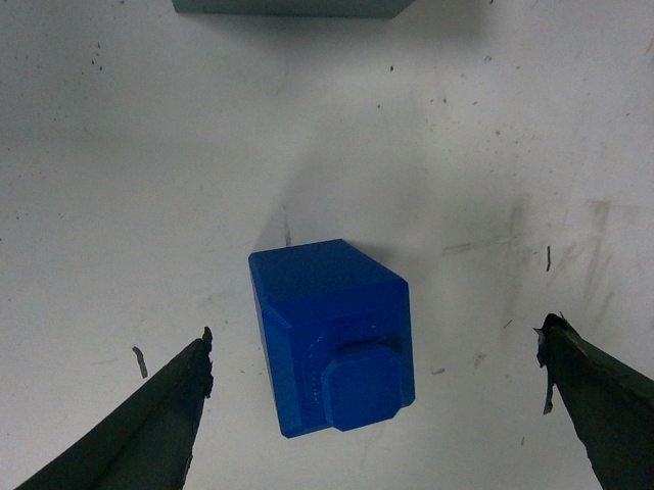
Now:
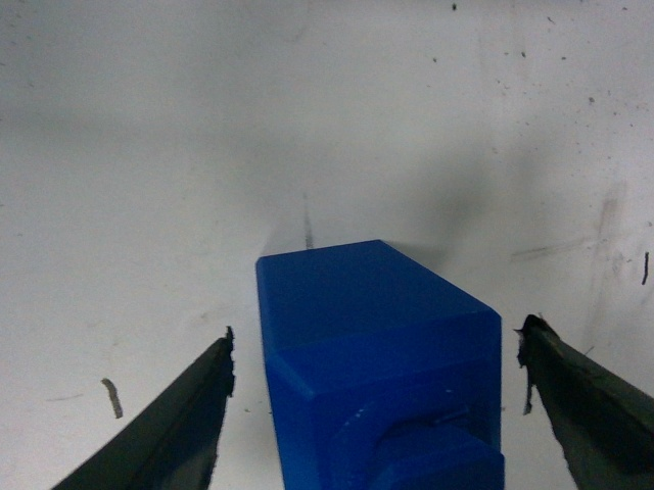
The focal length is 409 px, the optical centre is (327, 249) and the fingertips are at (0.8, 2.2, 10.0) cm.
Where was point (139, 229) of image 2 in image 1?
[162, 232]
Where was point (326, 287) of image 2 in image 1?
[300, 272]
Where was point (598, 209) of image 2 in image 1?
[508, 214]
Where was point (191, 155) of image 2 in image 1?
[202, 176]
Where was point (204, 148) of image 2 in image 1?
[211, 171]
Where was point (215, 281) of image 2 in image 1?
[218, 271]
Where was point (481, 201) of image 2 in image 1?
[418, 209]
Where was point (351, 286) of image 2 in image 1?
[317, 271]
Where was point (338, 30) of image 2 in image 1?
[308, 86]
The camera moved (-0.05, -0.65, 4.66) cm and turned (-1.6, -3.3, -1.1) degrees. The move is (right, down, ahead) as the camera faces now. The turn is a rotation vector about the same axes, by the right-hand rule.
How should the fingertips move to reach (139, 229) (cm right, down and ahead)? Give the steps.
In image 1: (162, 232)
Lens distortion: small
Corrected for the turn = (162, 232) rotated by (1.6, 3.3, 1.1) degrees = (189, 218)
Parallax in x = 189 - 139 = 50 px
Pixels from centre = 189 - 327 = -138 px
Depth = (focal length · move right - pixels from centre · move ahead) / parallax = (409 · (-0.05) - (-138) · 4.66) / 50 = (-20.45 - (-643.08)) / 50 = 622.63 / 50 = 12.5 cm
Right of the camera = (x - centre x) · depth / focal length = (139 - 327) · 12.5 / 409 = -5.7 cm
Down from the camera = (y - centre y) · depth / focal length = (229 - 249) · 12.5 / 409 = -0.6 cm
From the fingertips = (right, down, depth) - fingertips = (-5.7, -0.6, 12.5) - (0.8, 2.2, 10.0) = (-6.5, -2.8, 2.5) cm
Between the fingers? no
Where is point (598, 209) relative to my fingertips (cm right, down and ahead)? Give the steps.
In image 1: (508, 214)
Lens distortion: small
Corrected for the turn = (508, 214) rotated by (1.6, 3.3, 1.1) degrees = (538, 205)
Parallax in x = 538 - 598 = -60 px
Pixels from centre = 538 - 327 = 211 px
Depth = (focal length · move right - pixels from centre · move ahead) / parallax = (409 · (-0.05) - 211 · 4.66) / (-60) = (-20.45 - 983.26) / (-60) = -1003.71 / (-60) = 16.7 cm
Right of the camera ≈ 11.2 cm
Down from the camera ≈ -1.7 cm
From the fingertips = (right, down, depth) - fingertips = (11.2, -1.7, 16.7) - (0.8, 2.2, 10.0) = (10.4, -3.9, 6.7) cm
Between the fingers? no
